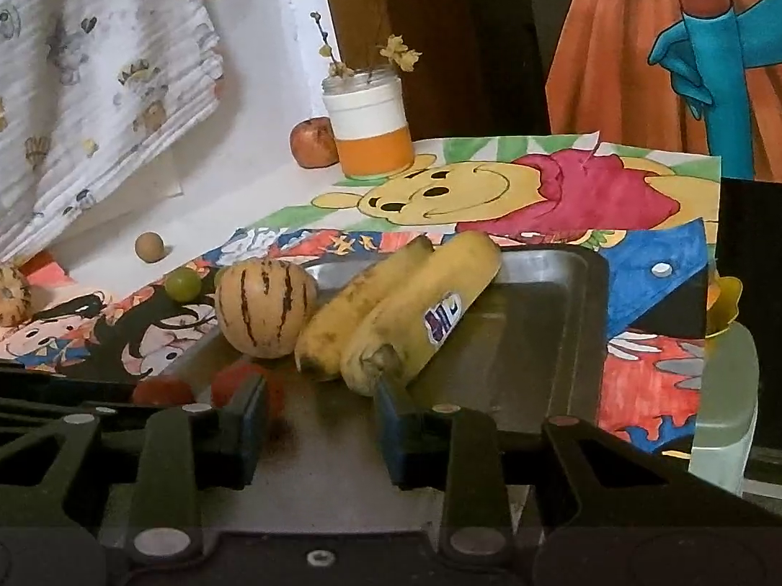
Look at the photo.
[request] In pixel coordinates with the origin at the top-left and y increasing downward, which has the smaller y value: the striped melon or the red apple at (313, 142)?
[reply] The red apple.
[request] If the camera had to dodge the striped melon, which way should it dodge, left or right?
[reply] Right.
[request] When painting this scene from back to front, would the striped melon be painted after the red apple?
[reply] Yes.
